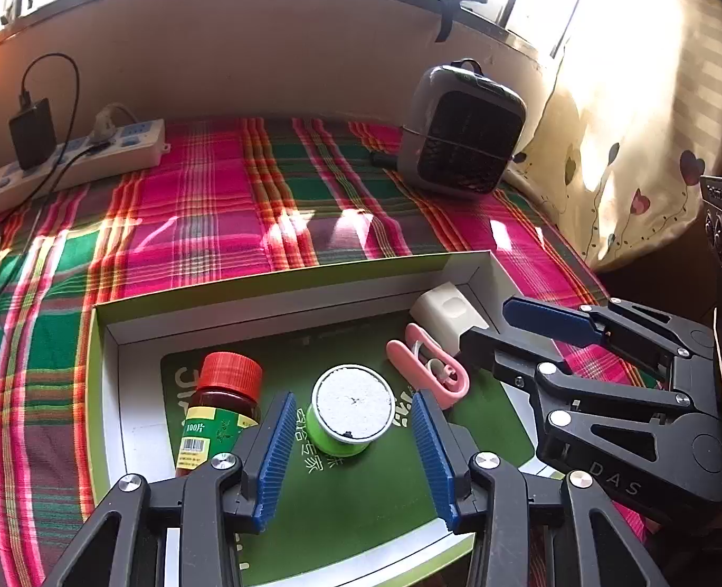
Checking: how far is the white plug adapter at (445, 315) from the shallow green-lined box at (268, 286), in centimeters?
9.9
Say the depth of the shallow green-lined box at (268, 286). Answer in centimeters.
15.6
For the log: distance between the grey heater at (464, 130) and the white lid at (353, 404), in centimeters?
26.3
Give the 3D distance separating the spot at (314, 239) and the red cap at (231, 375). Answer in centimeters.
12.9
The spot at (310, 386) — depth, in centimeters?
15.7
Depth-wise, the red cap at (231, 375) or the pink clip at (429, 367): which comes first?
red cap
